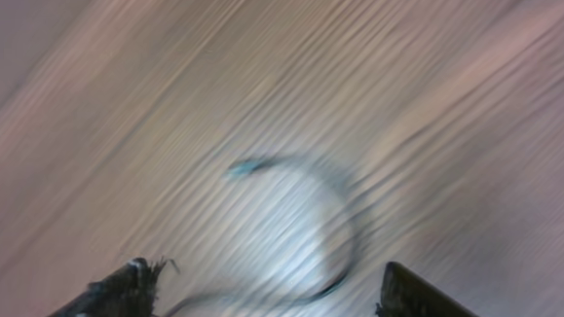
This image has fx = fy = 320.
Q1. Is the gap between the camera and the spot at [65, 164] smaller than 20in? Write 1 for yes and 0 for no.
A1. 1

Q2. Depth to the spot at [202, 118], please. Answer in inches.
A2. The camera is 12.6in from the spot at [202, 118].

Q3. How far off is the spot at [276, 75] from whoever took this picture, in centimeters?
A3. 31.4cm from the camera.

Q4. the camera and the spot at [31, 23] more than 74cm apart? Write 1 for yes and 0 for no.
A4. 0

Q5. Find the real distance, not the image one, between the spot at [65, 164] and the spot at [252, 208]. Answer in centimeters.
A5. My estimate is 22.4cm.

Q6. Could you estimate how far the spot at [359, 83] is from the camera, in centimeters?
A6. Depth: 29.5cm.

